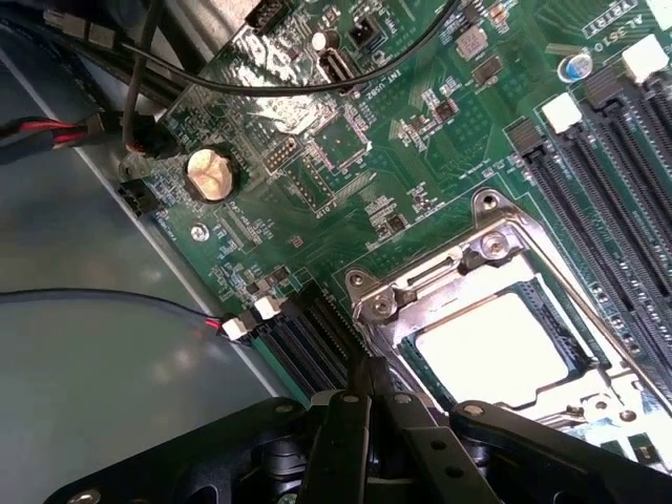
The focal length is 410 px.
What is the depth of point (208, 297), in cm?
18.7
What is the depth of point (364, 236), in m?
0.156
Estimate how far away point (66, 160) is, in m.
0.165
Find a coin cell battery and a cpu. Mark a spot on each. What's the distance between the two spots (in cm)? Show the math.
Coin cell battery: pixel (208, 172), depth ≈ 16.0 cm
Cpu: pixel (487, 347), depth ≈ 14.9 cm
Gap across the image ≈ 12.3 cm
Depth gap = 16.0 - 14.9 = 1.1 cm
Straight-line distance = √(gap across the image² + depth gap²) = √(12.3² + 1.1²) = 12.3 cm
